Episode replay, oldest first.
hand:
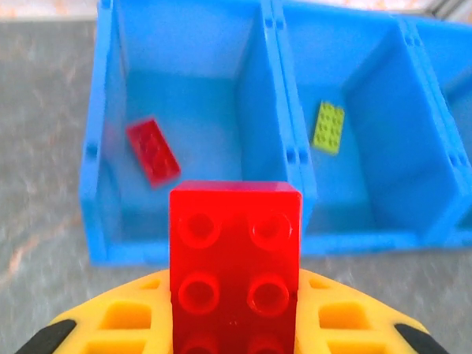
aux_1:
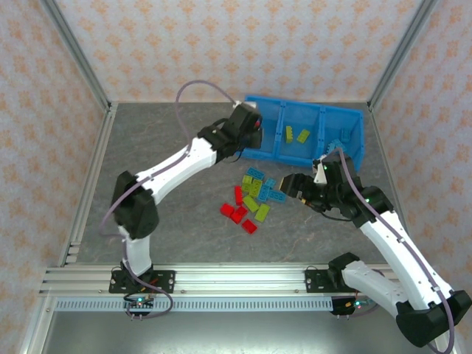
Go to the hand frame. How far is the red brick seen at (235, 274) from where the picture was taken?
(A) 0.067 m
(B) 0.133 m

A

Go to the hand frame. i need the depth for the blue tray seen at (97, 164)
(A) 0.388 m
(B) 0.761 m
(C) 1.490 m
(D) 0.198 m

D

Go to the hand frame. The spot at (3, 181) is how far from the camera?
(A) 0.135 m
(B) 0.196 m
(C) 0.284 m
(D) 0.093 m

C

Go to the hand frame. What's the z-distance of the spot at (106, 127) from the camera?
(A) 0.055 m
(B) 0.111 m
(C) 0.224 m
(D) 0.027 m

C

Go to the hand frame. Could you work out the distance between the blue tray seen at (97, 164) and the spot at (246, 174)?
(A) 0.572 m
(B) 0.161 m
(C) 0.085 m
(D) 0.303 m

B

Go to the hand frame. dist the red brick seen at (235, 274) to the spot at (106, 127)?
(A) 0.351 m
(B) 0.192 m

B

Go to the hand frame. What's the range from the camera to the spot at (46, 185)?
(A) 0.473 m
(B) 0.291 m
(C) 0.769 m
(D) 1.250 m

B

